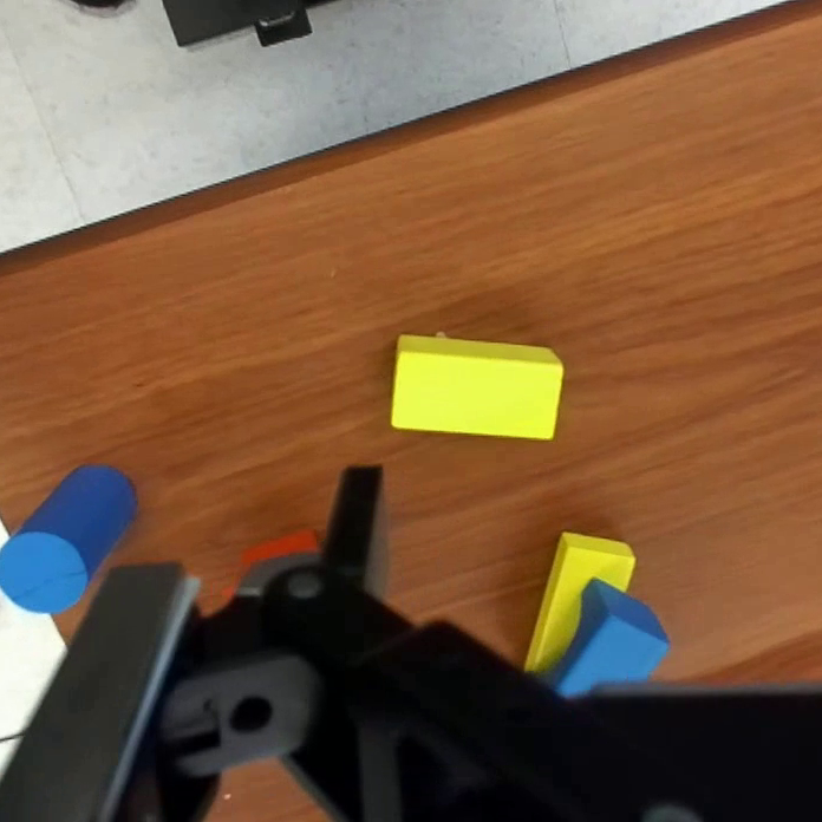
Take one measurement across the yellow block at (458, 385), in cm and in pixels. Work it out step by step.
Physical size ~ 5.6 cm
Edges: (395, 381), (558, 393)
Apparent size = sqrt((558 - 395)**2 + (393 - 381)**2) = 163 px
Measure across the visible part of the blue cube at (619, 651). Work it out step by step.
Physical size ~ 3.4 cm
Edges: (575, 634), (655, 666)
Apparent size = sqrt((655 - 575)**2 + (666 - 634)**2) = 86 px
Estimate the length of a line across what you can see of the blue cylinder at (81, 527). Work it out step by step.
Physical size ~ 6.3 cm
Edges: (14, 602), (126, 478)
Apparent size = sqrt((126 - 14)**2 + (602 - 478)**2) = 167 px
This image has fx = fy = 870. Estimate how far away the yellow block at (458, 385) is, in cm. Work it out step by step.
Depth = focal length * physical size / apparent size = 870 * 5.6 / 163 = 29.9 cm
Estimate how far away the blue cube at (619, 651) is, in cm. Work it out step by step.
Depth = focal length * physical size / apparent size = 870 * 3.4 / 86 = 34.4 cm
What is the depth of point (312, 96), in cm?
99.8
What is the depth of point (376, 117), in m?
1.003
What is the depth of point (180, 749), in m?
0.109
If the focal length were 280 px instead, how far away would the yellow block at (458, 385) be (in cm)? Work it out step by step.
Depth = focal length * physical size / apparent size = 280 * 5.6 / 163 = 9.6 cm
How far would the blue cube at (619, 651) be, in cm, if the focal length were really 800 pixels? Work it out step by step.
Depth = focal length * physical size / apparent size = 800 * 3.4 / 86 = 31.6 cm
